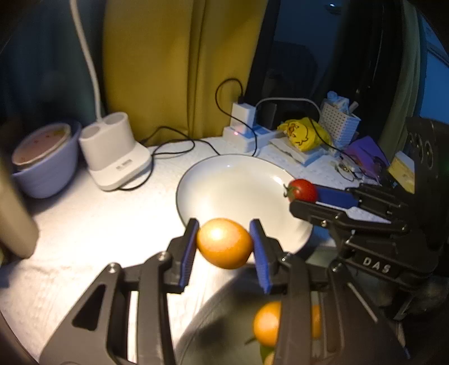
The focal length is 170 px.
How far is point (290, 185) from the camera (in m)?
0.156
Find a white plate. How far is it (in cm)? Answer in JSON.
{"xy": [224, 182], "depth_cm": 25.4}
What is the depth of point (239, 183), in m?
0.259
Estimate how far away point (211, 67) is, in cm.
25.5
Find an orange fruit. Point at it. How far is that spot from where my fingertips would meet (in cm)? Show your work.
Where the fingertips would meet: at (222, 226), depth ≈ 13.1 cm
Orange fruit: at (224, 243), depth ≈ 9.7 cm
Ahead = object depth − fingertip depth = 9.7 − 13.1 = -3.4 cm
Right of the fingertips ≈ 0.1 cm
Down from the fingertips ≈ 0.1 cm
Total distance = √(ahead² + right² + down²) = √((-3.4)² + 0.1² + 0.1²) = 3.4 cm
